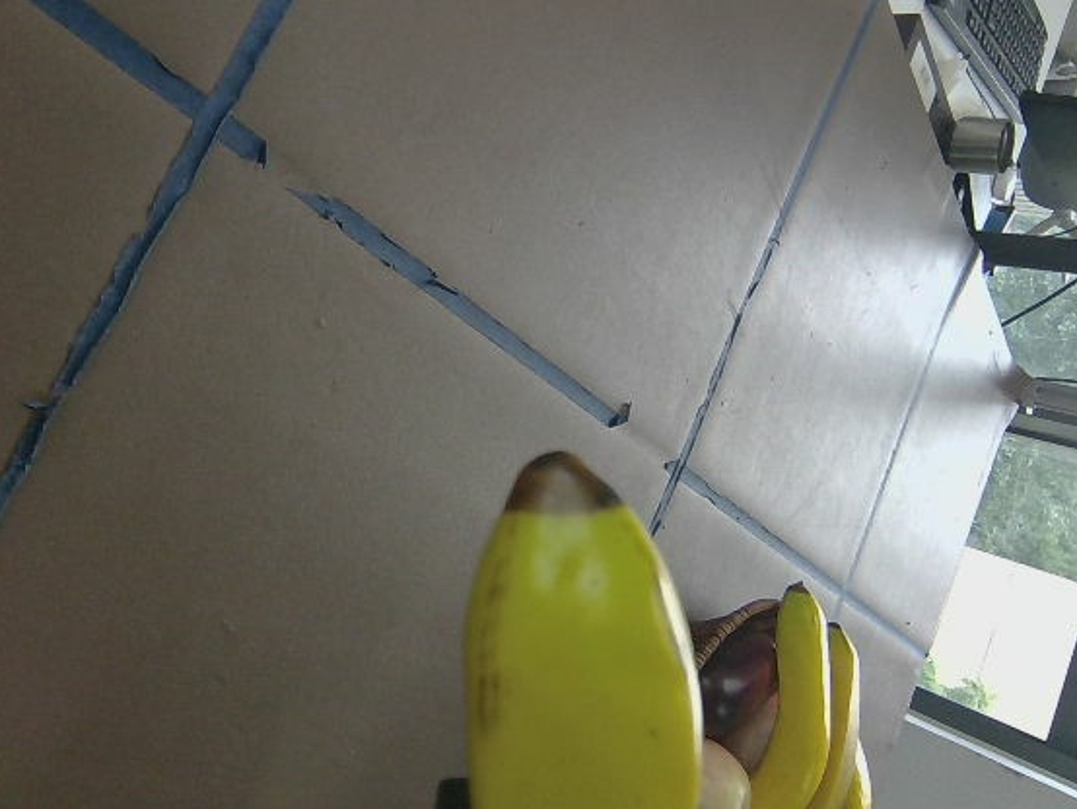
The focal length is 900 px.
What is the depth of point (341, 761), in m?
0.42
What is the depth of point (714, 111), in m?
0.54
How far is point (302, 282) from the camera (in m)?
0.35
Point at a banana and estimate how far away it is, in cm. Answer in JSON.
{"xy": [578, 654], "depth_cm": 19.3}
